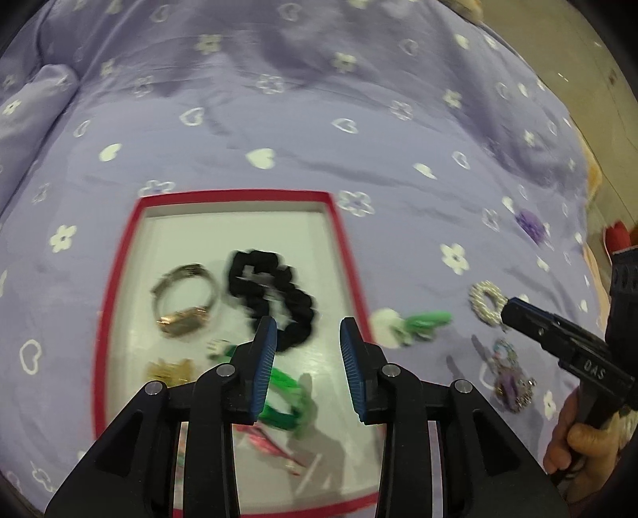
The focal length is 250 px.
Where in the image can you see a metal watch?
[185, 305]

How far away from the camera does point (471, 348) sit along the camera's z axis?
20.6 centimetres

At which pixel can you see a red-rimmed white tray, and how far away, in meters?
[345,247], 0.222 meters

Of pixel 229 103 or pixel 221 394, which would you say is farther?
pixel 229 103

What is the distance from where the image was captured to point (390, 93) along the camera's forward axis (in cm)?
36.8

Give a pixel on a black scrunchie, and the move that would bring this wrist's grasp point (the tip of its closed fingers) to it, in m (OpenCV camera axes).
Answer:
(275,295), offset (-0.027, -0.008, 0.071)

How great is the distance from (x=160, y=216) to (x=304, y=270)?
0.17 metres

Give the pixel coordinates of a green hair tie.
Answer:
(285, 402)

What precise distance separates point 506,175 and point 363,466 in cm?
62.1

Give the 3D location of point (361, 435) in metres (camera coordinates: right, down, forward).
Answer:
(0.041, 0.132, 0.152)

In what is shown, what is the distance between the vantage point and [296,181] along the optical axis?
299 millimetres

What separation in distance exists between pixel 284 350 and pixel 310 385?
0.113 ft

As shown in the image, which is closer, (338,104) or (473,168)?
(338,104)

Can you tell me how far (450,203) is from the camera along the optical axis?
1.032ft

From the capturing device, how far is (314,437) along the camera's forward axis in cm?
14.6

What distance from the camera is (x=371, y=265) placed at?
24.6 cm

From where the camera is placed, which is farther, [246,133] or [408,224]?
[246,133]

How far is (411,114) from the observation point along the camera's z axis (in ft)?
1.25

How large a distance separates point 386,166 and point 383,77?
8.49 inches

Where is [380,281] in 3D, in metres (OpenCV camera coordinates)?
(0.072, 0.019, 0.235)

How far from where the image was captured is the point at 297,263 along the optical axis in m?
0.23
